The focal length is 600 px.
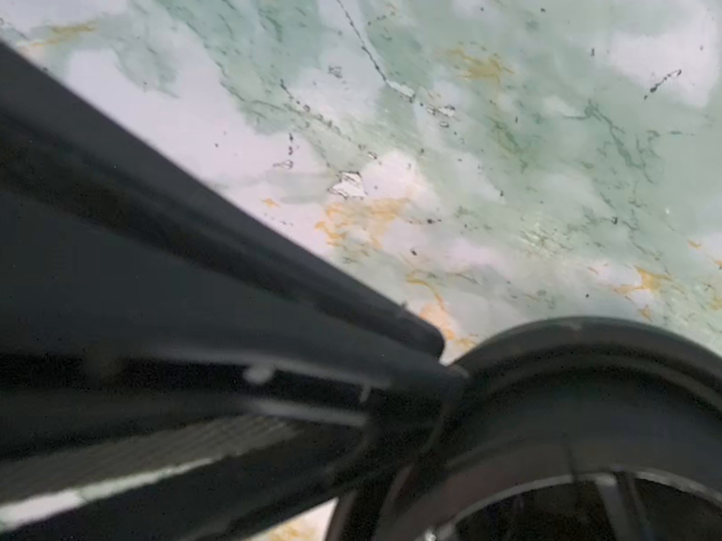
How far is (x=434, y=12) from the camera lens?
0.679 ft

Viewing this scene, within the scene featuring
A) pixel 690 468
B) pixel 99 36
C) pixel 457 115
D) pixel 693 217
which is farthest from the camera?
pixel 99 36

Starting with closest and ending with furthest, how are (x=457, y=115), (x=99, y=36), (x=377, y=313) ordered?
(x=377, y=313)
(x=457, y=115)
(x=99, y=36)

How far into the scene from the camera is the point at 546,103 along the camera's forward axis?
0.631 feet

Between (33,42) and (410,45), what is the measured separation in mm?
135

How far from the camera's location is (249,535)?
0.089 meters

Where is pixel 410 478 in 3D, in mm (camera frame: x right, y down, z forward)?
(8, 29, 91)

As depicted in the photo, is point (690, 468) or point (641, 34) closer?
point (690, 468)

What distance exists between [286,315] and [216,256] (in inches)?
0.48

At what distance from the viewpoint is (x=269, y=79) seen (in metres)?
0.230

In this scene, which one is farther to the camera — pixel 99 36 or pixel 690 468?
pixel 99 36

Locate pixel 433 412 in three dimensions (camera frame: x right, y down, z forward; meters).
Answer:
(0.011, 0.020, 0.090)

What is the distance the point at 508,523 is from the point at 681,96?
155mm

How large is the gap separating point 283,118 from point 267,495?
16.2 cm

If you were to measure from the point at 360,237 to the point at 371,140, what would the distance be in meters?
0.031

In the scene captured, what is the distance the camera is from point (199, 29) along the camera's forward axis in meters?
0.240

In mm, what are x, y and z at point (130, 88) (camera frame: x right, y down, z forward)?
(-74, -60, 250)

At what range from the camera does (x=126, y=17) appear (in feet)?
0.820

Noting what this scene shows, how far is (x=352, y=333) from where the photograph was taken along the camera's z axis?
3.16 inches

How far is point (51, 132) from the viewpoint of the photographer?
7.4 cm

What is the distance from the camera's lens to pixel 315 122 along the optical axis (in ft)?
0.734

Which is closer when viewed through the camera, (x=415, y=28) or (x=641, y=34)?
(x=641, y=34)

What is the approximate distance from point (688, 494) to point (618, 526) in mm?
10
